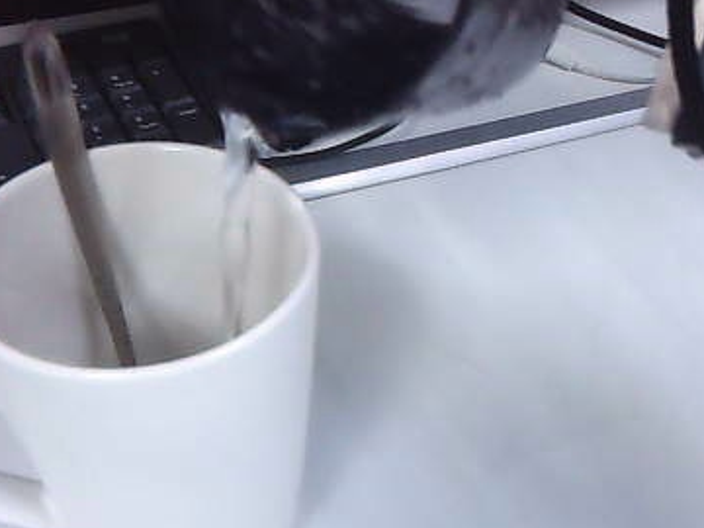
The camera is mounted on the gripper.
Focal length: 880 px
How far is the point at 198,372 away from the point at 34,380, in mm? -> ~34 millimeters.
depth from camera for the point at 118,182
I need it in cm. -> ~24.6 centimeters.
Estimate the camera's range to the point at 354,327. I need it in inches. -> ~14.3 inches.
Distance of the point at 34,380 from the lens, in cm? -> ~19.1 centimeters.
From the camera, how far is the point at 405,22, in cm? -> ~18.5 centimeters.
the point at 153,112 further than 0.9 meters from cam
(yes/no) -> No.
